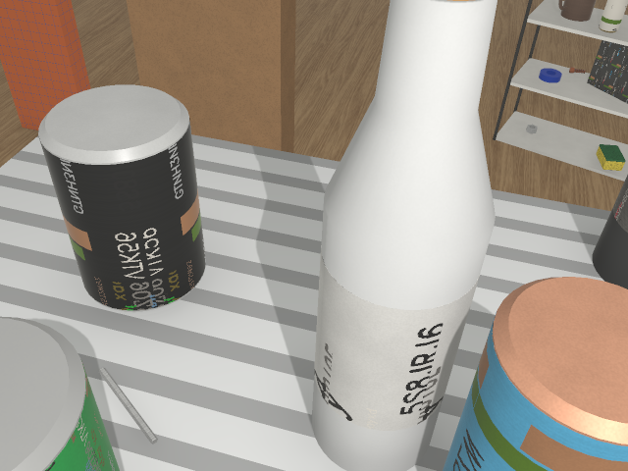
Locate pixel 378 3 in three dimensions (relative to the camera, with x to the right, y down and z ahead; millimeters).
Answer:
(314, -1133, 2980)

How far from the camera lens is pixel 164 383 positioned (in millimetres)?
318

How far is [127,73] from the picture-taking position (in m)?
2.34

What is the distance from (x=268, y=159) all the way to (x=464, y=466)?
305 millimetres

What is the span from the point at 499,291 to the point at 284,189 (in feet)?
0.56

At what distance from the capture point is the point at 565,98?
1855 millimetres

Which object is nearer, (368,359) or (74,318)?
(368,359)

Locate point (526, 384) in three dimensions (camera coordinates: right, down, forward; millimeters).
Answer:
(63, 44, 180)

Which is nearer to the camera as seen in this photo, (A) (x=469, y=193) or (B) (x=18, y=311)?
(A) (x=469, y=193)

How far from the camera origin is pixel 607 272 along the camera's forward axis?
383 mm

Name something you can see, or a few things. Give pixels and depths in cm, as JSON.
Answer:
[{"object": "can", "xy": [128, 193], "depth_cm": 29.7}]

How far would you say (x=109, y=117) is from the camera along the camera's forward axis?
306 mm

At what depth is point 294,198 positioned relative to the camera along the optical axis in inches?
17.38

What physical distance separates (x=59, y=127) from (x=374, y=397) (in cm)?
19.7

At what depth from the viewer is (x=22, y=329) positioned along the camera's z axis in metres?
0.20

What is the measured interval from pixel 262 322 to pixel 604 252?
0.716ft

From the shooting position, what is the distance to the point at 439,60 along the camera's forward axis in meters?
0.17

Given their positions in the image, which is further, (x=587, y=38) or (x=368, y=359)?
(x=587, y=38)
